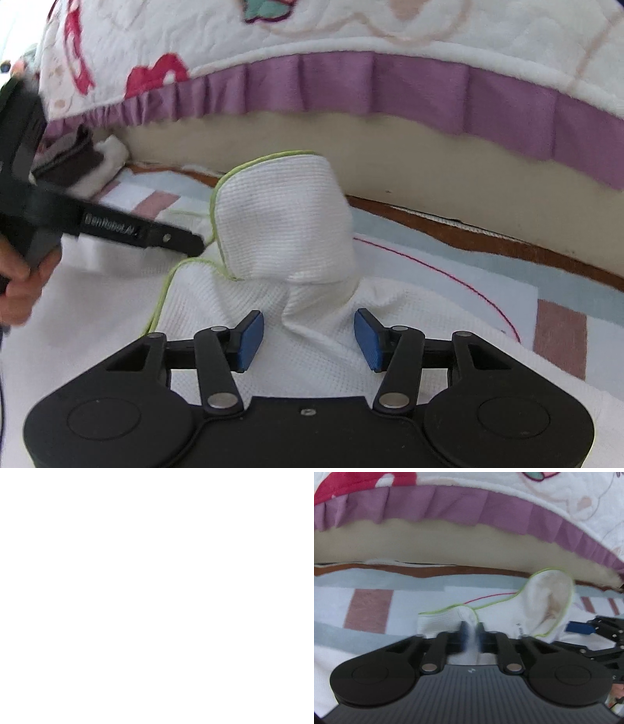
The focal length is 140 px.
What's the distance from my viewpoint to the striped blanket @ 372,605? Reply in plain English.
Its depth is about 20.7 cm.
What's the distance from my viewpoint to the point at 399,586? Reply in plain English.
Its depth is about 23.3 cm.
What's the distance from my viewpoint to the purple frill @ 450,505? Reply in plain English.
Its depth is about 14.4 cm.
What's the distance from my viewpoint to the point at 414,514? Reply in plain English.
Its depth is about 14.3 cm.
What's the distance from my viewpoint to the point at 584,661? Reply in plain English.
Its depth is about 5.6 cm.
